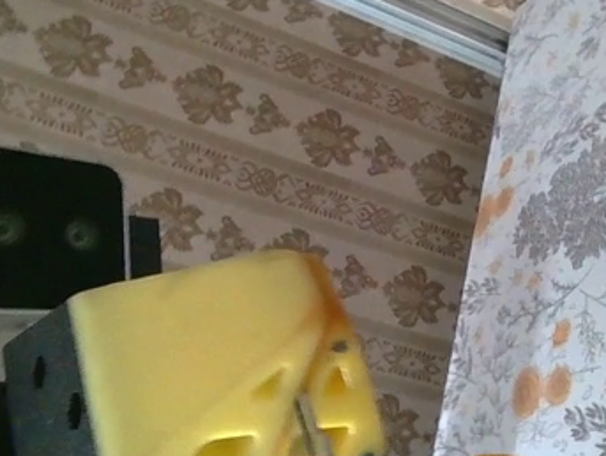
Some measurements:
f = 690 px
Prompt: How far is the thin metal key at (x=310, y=428) from me, looking through this camera? Report lengths in cm.
Response: The depth is 11.1 centimetres.

Prompt: How far is point (x=292, y=357) from me, looking through this camera? Report lengths in cm.
Response: The depth is 10.5 centimetres.

Prompt: How far is point (x=225, y=313) from me, looking through this camera? Report lengths in cm.
Response: The depth is 10.6 centimetres.

Prompt: How far is point (x=165, y=186) from me, looking through this camera? Report lengths in cm.
Response: The depth is 71.0 centimetres.

Prompt: How far is point (x=386, y=237) from me, looking through this camera? Report lengths in cm.
Response: The depth is 75.5 centimetres.

Prompt: How far is point (x=409, y=122) from me, looking through this camera? Report lengths in cm.
Response: The depth is 79.3 centimetres.

Prompt: Who's farther from the camera here, point (x=534, y=50) or point (x=324, y=432)?
Response: It's point (x=534, y=50).

